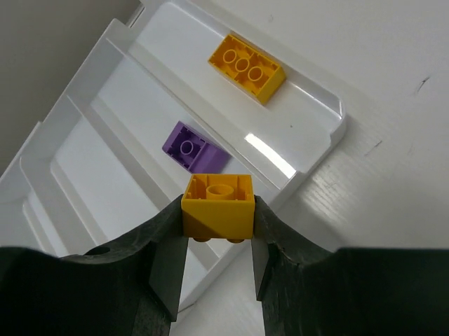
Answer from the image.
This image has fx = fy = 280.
In a NumPy image array indexed as img[row, col] with row 0 at the top, is the row index of the yellow brick located at x=217, y=203 smaller than that of the purple brick located at x=189, y=148?
no
Suppose a depth-based mist overlay is applied to the picture. Which of the yellow brick located at x=217, y=203 or the purple brick located at x=189, y=148 would be hidden more by the mist?
the purple brick
For an observer way out past the yellow brick located at x=217, y=203 and the purple brick located at x=189, y=148, facing the camera, which would be the foreground object, the yellow brick located at x=217, y=203 or the purple brick located at x=189, y=148?
the purple brick
